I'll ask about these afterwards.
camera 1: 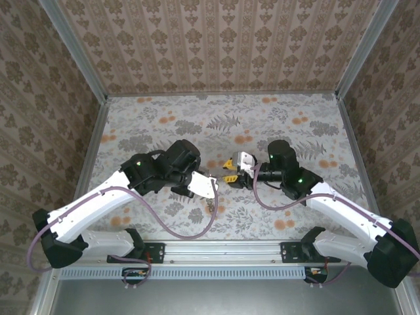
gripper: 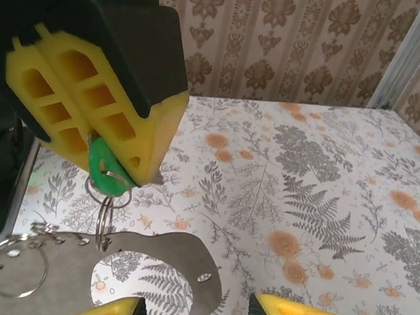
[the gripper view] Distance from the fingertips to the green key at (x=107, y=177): 5.5 cm.
